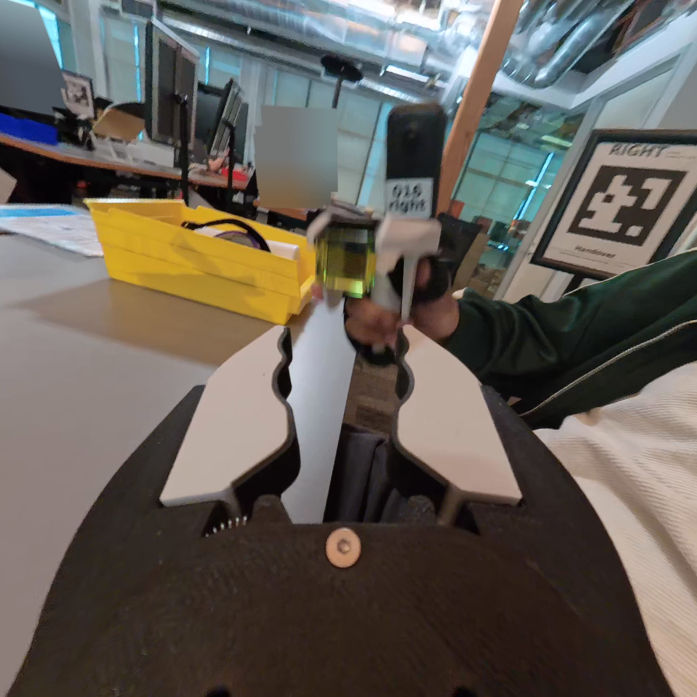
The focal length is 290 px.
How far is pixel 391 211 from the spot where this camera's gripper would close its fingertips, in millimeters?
168

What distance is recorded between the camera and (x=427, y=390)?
0.292 feet

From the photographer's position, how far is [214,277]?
0.41 metres

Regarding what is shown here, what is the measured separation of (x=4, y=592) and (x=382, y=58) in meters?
5.75

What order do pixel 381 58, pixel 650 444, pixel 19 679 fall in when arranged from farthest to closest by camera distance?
pixel 381 58
pixel 650 444
pixel 19 679

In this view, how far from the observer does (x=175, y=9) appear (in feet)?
16.34

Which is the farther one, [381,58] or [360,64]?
[360,64]

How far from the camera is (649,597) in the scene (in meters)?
0.15

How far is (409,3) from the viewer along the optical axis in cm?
338.4

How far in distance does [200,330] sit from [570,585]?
39.3 centimetres

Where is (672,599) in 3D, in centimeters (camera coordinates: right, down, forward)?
(16.4, 12.7, 14.8)

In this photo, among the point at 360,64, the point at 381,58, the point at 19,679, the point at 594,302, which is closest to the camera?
the point at 19,679

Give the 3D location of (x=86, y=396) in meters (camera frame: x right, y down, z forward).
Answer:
(-0.210, 0.039, 0.234)

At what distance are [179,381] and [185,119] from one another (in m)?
1.26

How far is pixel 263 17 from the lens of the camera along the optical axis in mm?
4003

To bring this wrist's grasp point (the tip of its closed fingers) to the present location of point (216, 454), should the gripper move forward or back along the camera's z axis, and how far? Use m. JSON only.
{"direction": "back", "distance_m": 0.074}

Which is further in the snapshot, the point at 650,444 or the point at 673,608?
the point at 650,444

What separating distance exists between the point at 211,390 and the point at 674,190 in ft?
3.12

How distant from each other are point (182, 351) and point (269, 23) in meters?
5.93

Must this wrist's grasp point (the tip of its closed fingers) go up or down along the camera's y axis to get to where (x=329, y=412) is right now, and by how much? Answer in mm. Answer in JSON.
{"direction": "down", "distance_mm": 74}

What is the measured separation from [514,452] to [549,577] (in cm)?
2.6

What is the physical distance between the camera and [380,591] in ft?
0.15

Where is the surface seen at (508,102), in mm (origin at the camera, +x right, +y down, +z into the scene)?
(2241, -3445, 4090)

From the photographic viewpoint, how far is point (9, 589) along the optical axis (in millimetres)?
132

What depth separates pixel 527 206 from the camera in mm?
4806

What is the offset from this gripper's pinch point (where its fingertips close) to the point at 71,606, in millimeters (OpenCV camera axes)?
(-43, 51, -97)

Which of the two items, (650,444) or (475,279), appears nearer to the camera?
(650,444)
